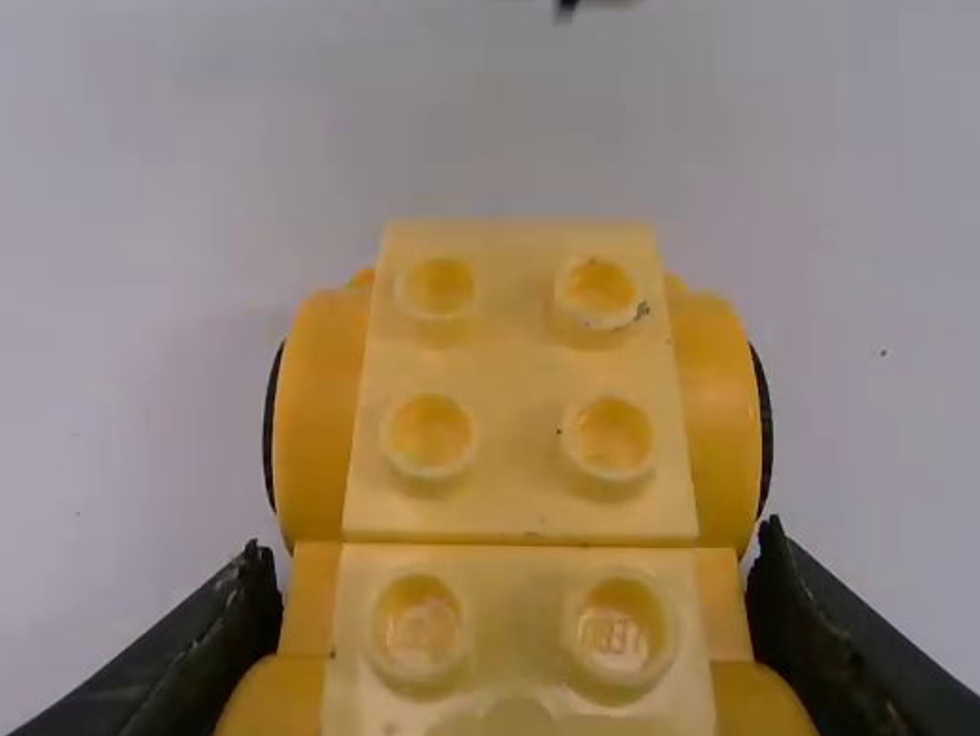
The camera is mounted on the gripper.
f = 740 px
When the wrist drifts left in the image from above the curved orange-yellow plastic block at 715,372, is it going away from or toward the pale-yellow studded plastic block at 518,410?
toward

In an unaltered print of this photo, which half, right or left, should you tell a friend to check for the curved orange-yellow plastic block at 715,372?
right

